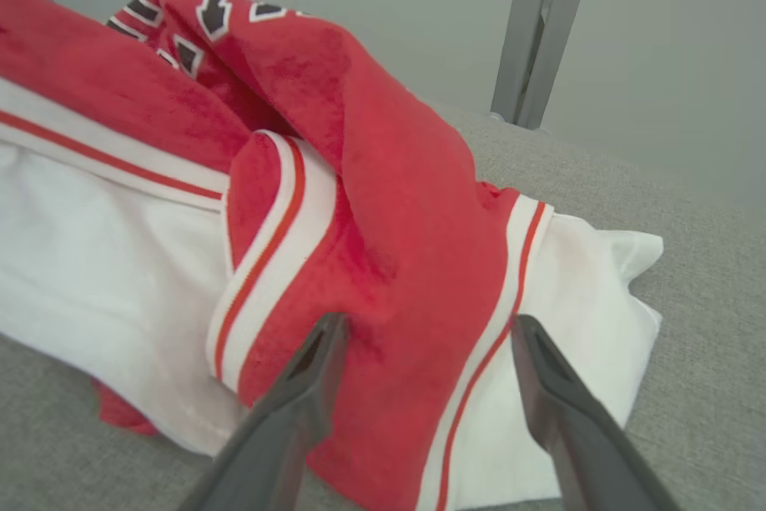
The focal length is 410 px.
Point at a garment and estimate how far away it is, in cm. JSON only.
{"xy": [158, 232], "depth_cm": 12.9}
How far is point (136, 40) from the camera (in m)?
0.144
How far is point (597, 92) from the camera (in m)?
0.526
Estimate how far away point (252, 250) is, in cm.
11.8
